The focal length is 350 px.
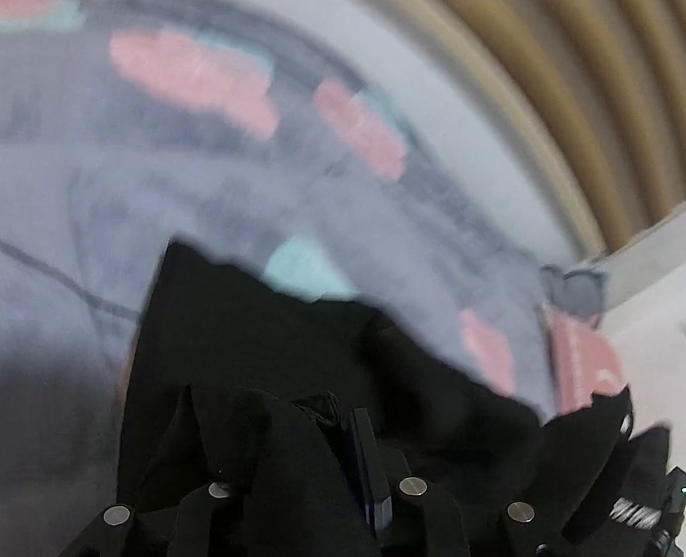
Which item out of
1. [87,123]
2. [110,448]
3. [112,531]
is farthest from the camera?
[87,123]

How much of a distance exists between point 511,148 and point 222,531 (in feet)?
2.90

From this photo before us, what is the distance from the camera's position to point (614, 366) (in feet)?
2.34

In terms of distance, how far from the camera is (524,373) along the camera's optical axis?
0.57 m

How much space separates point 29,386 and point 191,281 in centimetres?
11.0

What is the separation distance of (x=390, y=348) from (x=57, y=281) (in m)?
0.21

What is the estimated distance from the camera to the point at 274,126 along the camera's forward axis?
0.38 meters

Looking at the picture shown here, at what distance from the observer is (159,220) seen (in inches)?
8.08

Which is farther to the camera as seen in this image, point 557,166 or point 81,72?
point 557,166

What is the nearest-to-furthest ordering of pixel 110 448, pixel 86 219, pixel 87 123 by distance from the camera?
pixel 110 448 → pixel 86 219 → pixel 87 123

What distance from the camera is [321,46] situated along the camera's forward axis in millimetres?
603

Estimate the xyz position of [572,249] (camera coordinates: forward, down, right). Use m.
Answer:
(0.904, -0.111, 0.693)

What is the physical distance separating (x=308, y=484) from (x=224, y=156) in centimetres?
29.0

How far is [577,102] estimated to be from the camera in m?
0.59

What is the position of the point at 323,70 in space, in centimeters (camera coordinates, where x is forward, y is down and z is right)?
(57.1, -38.6, -3.0)

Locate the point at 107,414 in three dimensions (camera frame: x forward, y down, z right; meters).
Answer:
(0.126, 0.059, -0.108)

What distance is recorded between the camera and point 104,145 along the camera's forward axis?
0.655ft

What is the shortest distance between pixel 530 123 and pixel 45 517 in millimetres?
910

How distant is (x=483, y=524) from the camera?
0.212ft

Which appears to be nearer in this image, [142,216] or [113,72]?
[142,216]

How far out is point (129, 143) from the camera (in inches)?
8.57

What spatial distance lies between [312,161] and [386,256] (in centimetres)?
14.3

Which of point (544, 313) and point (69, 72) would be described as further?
point (544, 313)
